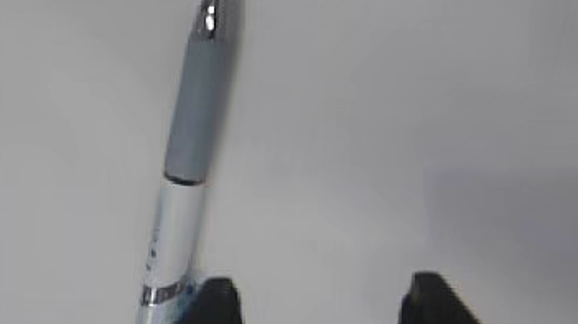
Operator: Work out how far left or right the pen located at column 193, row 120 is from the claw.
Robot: 29 millimetres to the left
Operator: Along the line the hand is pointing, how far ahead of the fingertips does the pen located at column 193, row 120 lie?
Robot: 89 millimetres
